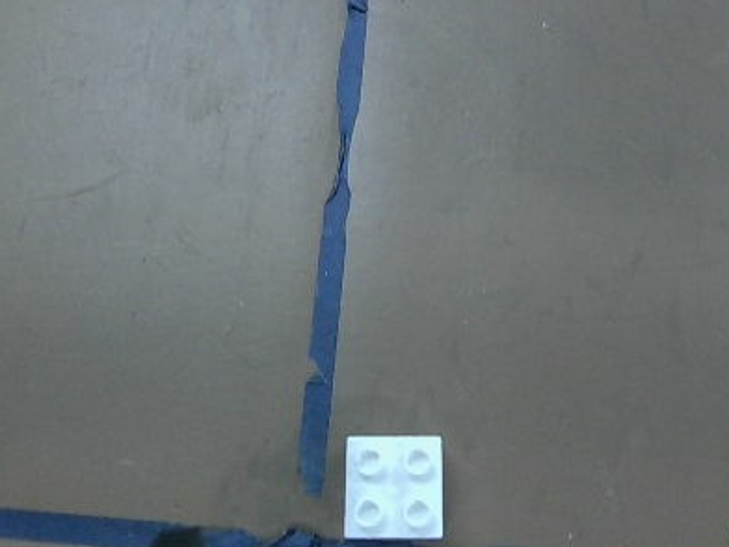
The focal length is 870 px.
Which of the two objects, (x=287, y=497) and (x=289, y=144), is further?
(x=289, y=144)

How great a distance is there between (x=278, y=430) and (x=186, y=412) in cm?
3.4

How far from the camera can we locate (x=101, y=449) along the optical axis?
31.8 centimetres

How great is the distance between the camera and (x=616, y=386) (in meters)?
0.308

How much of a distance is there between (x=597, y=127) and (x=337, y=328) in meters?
0.129

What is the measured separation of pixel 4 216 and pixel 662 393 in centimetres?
26.0

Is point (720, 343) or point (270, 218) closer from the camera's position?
point (720, 343)

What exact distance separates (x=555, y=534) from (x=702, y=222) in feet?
0.417

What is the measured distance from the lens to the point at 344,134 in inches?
13.55

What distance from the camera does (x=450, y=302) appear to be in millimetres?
322

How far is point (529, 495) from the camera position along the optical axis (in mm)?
300

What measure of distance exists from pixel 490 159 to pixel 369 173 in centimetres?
4.8

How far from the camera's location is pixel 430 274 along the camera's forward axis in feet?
1.067

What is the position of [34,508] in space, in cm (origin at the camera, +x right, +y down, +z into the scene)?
(-11.7, 8.3, 31.5)

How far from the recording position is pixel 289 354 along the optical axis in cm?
32.2

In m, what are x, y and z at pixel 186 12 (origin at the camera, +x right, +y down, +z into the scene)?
(-0.075, -0.111, 0.367)

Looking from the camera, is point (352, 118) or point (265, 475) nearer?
point (265, 475)

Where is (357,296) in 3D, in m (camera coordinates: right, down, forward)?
(-0.002, 0.009, 0.326)

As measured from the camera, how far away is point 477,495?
0.991 feet

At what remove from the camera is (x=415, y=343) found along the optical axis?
0.319 m

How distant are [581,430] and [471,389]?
0.134 ft
